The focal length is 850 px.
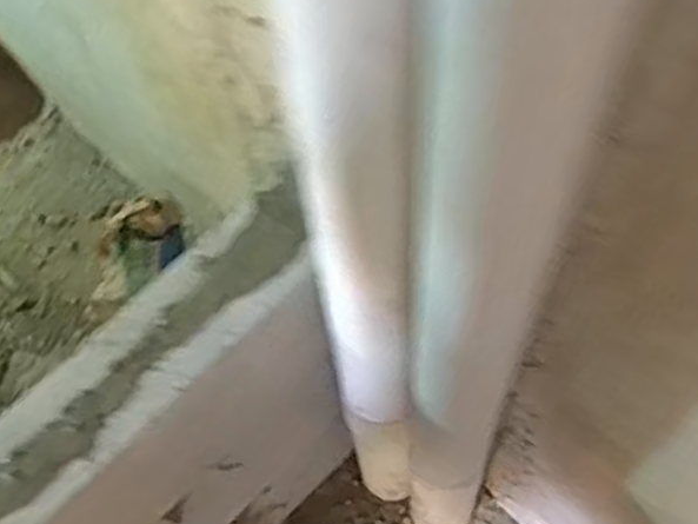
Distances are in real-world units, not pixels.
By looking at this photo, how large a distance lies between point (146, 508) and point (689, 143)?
0.626 metres

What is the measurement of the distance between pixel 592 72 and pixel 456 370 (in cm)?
32.9

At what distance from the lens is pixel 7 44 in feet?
5.425

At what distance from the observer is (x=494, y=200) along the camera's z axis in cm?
45.6

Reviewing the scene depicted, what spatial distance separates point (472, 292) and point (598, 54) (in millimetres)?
197

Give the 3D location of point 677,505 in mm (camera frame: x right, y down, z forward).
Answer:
(303, 225, 756)

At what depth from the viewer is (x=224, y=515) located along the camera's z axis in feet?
3.371

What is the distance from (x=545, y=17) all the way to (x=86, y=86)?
1.405 metres

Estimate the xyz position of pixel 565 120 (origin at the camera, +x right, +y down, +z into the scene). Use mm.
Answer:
(104, -66, 409)

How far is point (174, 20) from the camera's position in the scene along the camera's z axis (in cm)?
90.3

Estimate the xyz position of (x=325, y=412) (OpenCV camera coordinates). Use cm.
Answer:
(-2.9, 19.3, 106.1)

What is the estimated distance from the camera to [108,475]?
0.719 metres

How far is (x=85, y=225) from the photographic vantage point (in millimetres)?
1533

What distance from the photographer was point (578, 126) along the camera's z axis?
0.414 metres

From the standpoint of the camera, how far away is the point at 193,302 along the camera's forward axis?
756 millimetres

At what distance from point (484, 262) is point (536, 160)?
88 mm

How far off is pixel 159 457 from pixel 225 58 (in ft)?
1.315

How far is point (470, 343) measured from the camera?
23.90 inches
